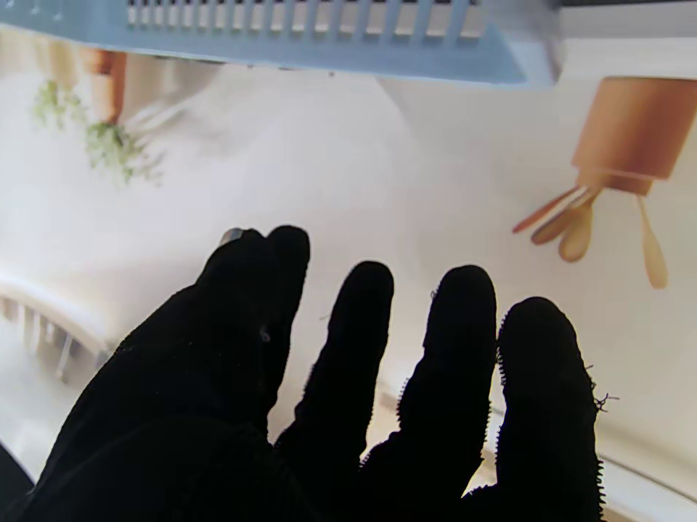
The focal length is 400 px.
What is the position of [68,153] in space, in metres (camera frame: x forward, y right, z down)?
(0.699, -0.539, -0.209)

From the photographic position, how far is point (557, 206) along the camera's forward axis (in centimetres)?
41.0

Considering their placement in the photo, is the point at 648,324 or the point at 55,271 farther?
the point at 55,271

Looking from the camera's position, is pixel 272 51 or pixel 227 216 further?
pixel 227 216

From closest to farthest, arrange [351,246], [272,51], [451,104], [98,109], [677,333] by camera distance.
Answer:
[272,51] → [677,333] → [451,104] → [351,246] → [98,109]

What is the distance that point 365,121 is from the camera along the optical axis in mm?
474

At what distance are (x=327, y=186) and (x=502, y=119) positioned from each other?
20.4cm

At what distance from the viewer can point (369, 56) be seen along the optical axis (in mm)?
263

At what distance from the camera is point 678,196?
36.7 centimetres

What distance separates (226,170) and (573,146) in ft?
1.386

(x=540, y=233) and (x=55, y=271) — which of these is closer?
(x=540, y=233)

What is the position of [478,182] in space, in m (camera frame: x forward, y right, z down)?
(0.435, 0.131, -0.081)

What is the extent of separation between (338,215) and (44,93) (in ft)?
2.091

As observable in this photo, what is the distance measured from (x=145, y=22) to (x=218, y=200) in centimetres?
27.1

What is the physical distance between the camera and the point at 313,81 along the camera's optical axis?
494 millimetres

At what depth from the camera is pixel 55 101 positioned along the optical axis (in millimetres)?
675

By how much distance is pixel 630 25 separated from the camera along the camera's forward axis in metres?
0.358

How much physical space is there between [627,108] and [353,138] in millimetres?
255

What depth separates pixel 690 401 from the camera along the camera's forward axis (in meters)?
0.378

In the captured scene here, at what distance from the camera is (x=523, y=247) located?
0.426 meters

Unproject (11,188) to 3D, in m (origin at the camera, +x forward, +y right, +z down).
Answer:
(0.752, -0.716, -0.156)

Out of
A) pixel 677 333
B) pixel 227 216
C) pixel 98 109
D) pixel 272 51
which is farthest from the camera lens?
pixel 98 109

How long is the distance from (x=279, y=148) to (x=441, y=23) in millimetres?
318
